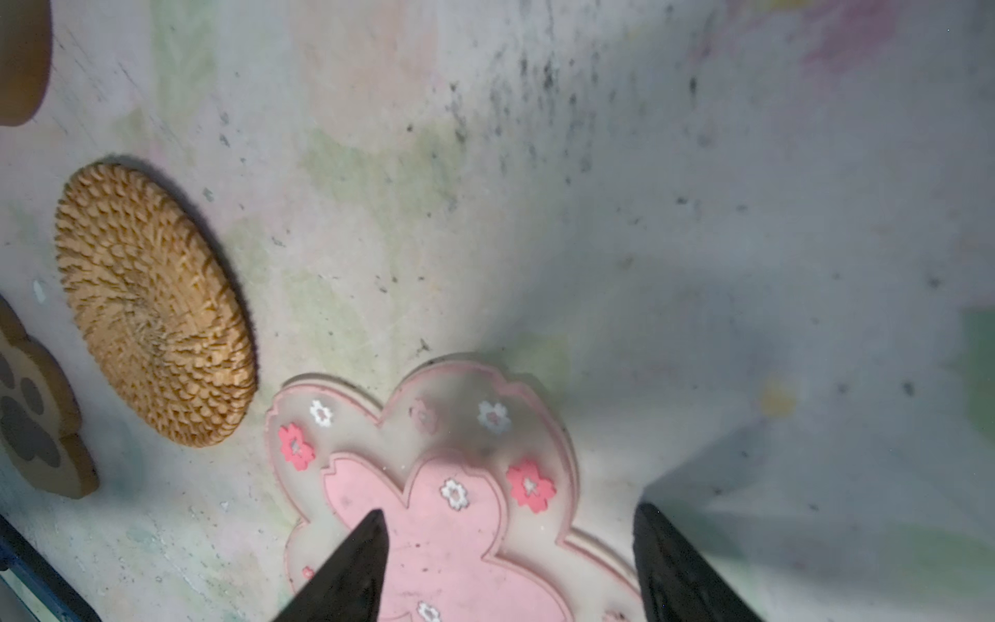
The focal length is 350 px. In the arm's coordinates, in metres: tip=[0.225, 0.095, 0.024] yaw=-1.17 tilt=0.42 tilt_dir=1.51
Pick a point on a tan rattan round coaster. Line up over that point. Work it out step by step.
Tan rattan round coaster: at (160, 320)
Going straight down, the gripper lands at: (517, 493)
Error right in the image ≈ -0.144 m
Error up in the image ≈ 0.038 m
Image right, in the arm's axes = (cos(yaw), sin(yaw)) = (cos(-1.17), sin(-1.17)) = (0.390, -0.921)
Image up, in the arm's axes = (-sin(yaw), cos(yaw)) = (0.921, 0.390)
Move = error right × image right + error up × image up = -0.144 × (0.390, -0.921) + 0.038 × (0.921, 0.390) = (-0.021, 0.147) m
New position = tip + move = (0.225, 0.095) + (-0.021, 0.147) = (0.204, 0.242) m
Distance to move = √((-0.021)² + 0.147²) = 0.148 m
Lined up to begin with (within 0.02 m)? 0.148 ≥ 0.02, so no
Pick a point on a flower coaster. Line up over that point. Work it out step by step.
Flower coaster: at (461, 458)
Going straight down, the gripper lands at: (517, 493)
Error right in the image ≈ -0.018 m
Error up in the image ≈ 0.006 m
Image right, in the arm's axes = (cos(yaw), sin(yaw)) = (cos(-1.17), sin(-1.17)) = (0.390, -0.921)
Image up, in the arm's axes = (-sin(yaw), cos(yaw)) = (0.921, 0.390)
Move = error right × image right + error up × image up = -0.018 × (0.390, -0.921) + 0.006 × (0.921, 0.390) = (-0.001, 0.019) m
New position = tip + move = (0.225, 0.095) + (-0.001, 0.019) = (0.224, 0.114) m
Distance to move = √((-0.001)² + 0.019²) = 0.019 m
Lined up to begin with (within 0.02 m)? 0.019 < 0.02, so yes
